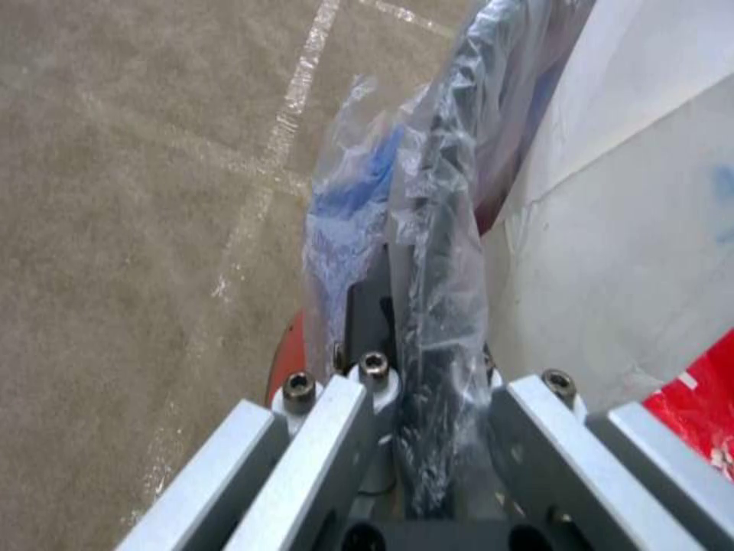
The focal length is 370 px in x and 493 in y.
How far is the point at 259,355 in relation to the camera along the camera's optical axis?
1.664 feet

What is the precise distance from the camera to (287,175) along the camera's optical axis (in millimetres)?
666

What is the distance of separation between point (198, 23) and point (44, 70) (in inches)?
11.50

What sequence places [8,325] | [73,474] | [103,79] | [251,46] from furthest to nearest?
[251,46] → [103,79] → [8,325] → [73,474]

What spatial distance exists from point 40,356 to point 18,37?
508 mm

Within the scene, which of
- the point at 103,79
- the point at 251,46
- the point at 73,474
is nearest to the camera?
the point at 73,474

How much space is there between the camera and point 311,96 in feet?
2.562

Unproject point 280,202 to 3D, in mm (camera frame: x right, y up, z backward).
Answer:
(-148, 90, -635)

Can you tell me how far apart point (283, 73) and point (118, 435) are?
1.971ft

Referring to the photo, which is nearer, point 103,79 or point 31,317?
point 31,317

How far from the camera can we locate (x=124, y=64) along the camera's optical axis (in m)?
0.697

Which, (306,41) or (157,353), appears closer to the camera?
(157,353)

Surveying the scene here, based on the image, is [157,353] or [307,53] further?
[307,53]

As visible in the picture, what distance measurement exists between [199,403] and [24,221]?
326mm

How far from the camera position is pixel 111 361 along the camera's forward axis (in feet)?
1.505

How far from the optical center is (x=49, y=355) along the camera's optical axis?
445 mm

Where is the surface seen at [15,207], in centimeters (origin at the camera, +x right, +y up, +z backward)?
(-49.7, 6.8, -51.9)

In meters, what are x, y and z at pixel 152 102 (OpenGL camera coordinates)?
(-0.390, 0.232, -0.670)

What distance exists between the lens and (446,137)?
0.362 feet

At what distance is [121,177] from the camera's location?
0.583m

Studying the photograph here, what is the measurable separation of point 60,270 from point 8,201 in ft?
0.407

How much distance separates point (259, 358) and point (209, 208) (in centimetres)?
21.7

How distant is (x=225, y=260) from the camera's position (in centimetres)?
56.0
